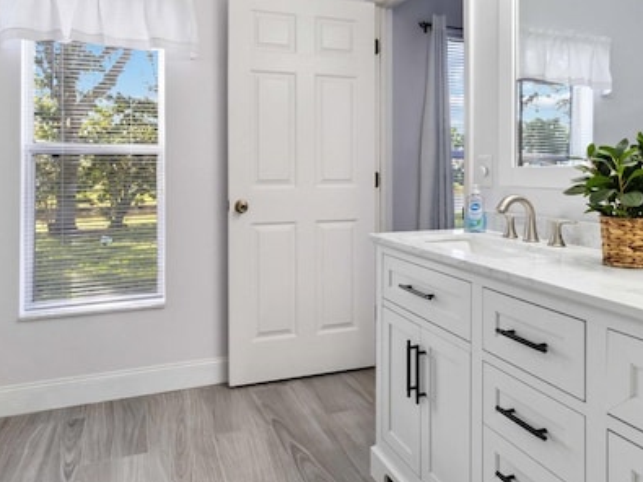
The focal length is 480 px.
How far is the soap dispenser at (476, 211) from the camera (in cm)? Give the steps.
Edges: (475, 185), (475, 232)
True size ≈ 18.6 cm
Size in the image = 232 - 185 = 47 px
Depth = focal length × true size / size in the image = 480 × 18.6 / 47 = 190.0 cm
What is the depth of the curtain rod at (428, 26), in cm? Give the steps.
Edges: (418, 27), (462, 27)
True size ≈ 29.7 cm
Size in the image = 462 - 418 = 44 px
Depth = focal length × true size / size in the image = 480 × 29.7 / 44 = 324.0 cm
